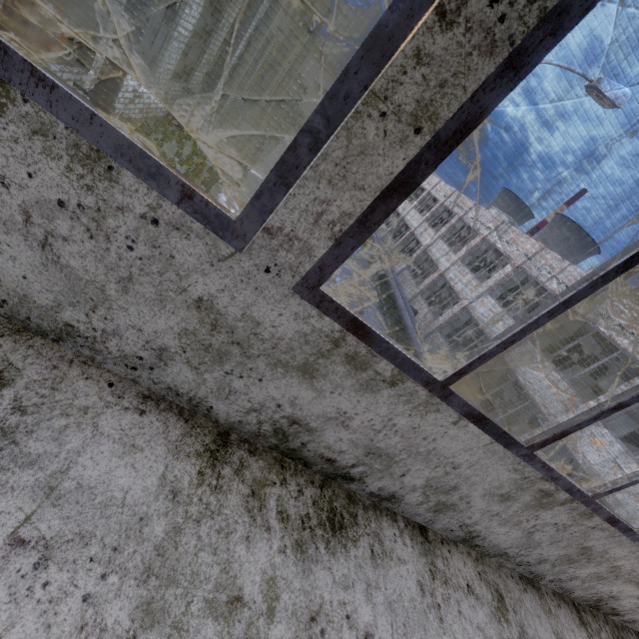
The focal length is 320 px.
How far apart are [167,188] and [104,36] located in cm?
1344

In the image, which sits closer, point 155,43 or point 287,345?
point 287,345

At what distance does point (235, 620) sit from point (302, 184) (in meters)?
1.44

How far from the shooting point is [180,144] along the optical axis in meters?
15.6

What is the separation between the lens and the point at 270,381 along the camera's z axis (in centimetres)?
137

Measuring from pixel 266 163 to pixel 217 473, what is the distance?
28248 millimetres

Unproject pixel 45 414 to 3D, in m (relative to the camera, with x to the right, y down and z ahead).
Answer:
(-0.94, 0.33, 1.09)

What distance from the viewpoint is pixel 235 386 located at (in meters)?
1.39

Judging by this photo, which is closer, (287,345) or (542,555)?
(287,345)

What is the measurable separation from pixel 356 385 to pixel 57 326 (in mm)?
1202

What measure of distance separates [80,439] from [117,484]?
0.20 m

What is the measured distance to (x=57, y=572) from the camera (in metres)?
0.88

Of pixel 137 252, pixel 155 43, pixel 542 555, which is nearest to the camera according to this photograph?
pixel 137 252

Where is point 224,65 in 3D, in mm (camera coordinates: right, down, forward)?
(-4943, -13172, 16562)

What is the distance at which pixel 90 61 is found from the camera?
32.6 ft

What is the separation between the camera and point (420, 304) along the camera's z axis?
74.9ft

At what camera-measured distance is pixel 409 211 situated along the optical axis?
33.5 m

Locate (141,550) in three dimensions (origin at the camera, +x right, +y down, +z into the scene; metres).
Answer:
(-0.58, 0.75, 1.03)

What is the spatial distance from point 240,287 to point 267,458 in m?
0.94

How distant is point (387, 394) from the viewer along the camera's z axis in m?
1.41

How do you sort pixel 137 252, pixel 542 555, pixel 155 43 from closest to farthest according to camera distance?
pixel 137 252 < pixel 542 555 < pixel 155 43

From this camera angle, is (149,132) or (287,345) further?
(149,132)

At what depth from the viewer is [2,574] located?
0.81 meters
